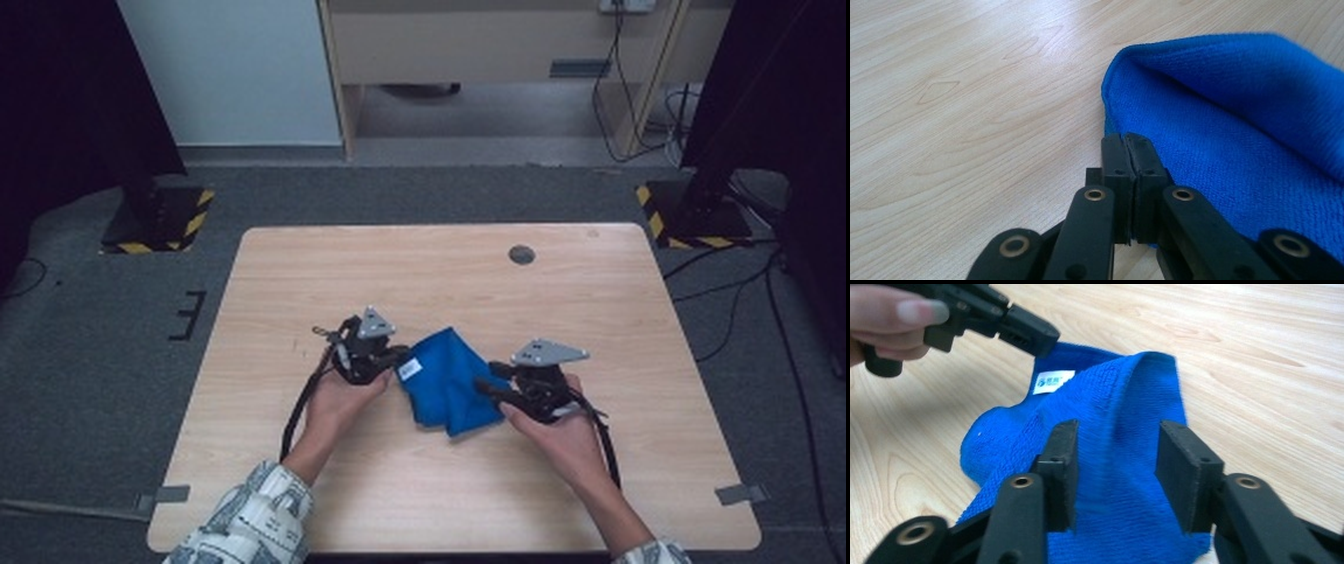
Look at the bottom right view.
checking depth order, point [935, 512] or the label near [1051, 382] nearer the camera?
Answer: point [935, 512]
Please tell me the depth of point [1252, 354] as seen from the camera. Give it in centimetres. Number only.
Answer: 23.1
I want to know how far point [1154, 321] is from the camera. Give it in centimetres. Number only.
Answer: 29.0
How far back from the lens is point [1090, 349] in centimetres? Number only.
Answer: 21.0
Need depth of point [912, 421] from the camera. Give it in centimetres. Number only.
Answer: 23.1
